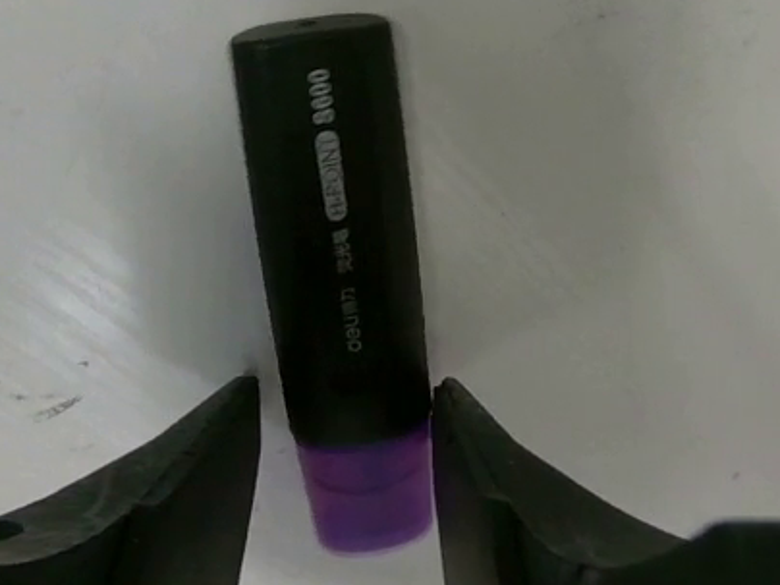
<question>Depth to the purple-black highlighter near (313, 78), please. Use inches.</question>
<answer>Its depth is about 4.2 in.</answer>
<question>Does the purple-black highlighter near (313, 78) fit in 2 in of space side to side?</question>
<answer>yes</answer>
